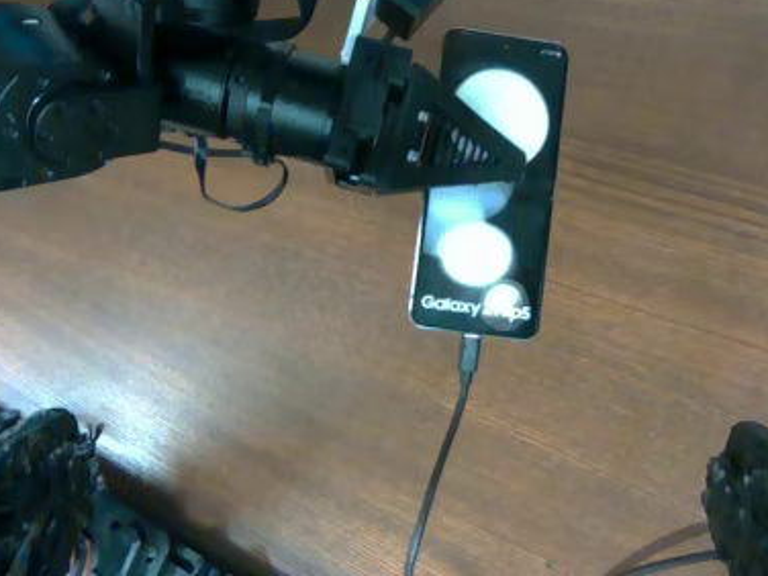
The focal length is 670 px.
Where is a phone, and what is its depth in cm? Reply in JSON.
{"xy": [483, 237], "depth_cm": 35.6}
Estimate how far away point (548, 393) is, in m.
0.426
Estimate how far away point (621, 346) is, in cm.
42.2
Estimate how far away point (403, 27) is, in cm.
34.9
